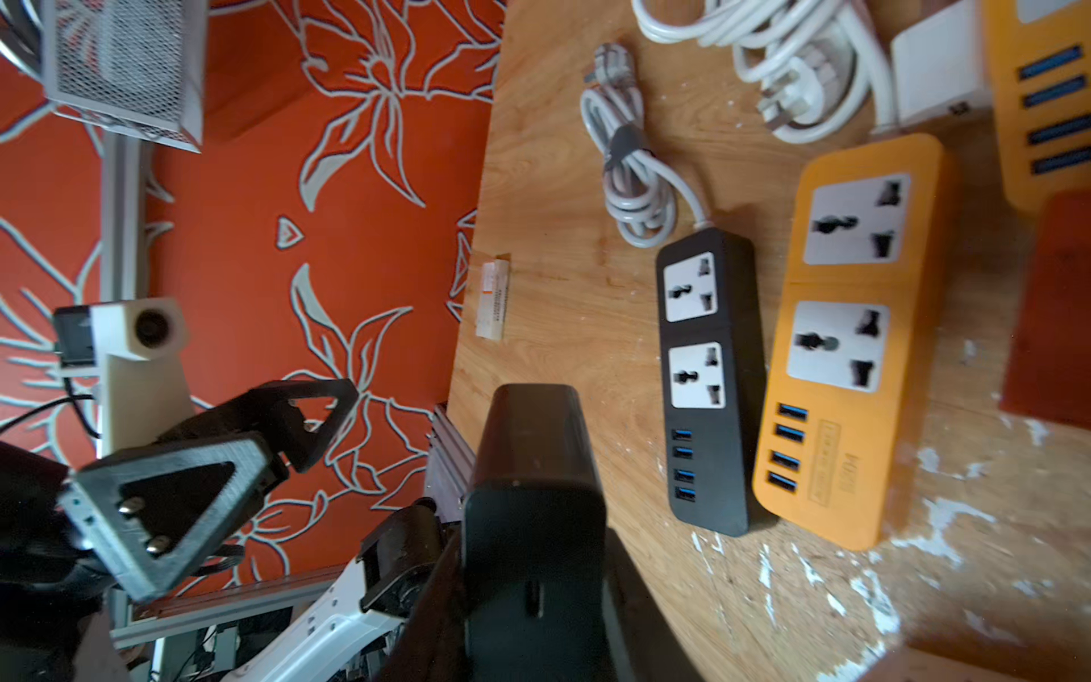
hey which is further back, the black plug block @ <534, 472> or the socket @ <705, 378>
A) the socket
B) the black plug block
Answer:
A)
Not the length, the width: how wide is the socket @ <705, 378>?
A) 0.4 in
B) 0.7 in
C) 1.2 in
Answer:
C)
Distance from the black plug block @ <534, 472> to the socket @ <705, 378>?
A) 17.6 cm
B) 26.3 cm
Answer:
A)
